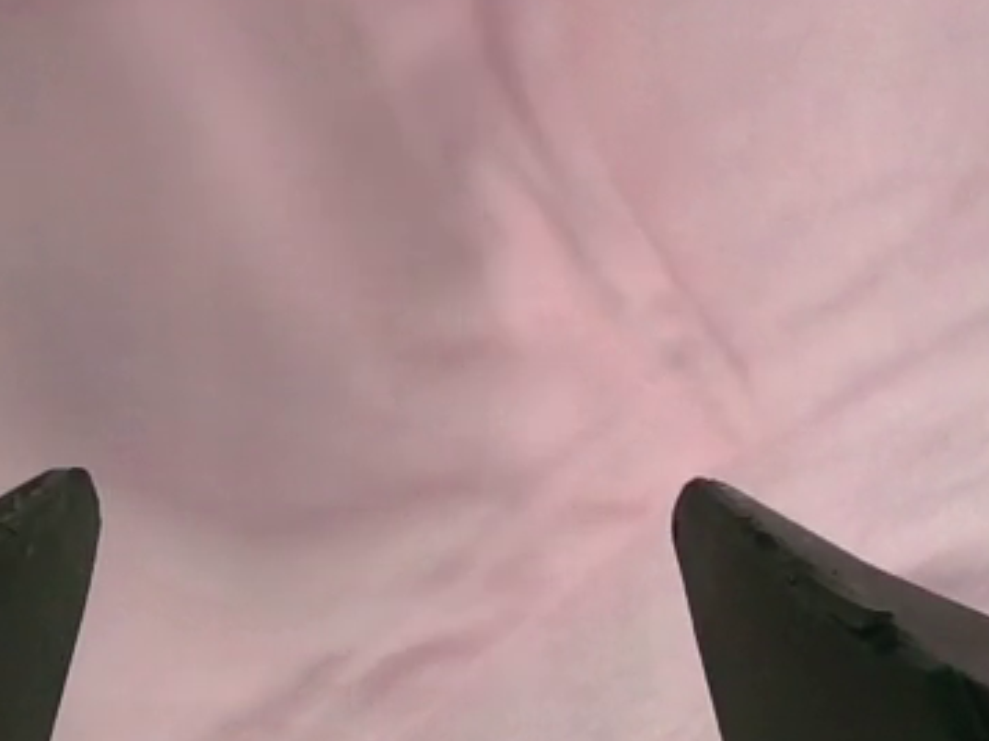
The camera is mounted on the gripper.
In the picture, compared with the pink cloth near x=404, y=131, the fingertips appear lower.
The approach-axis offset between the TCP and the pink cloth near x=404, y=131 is 8 cm.
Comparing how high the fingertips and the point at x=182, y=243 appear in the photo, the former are lower.
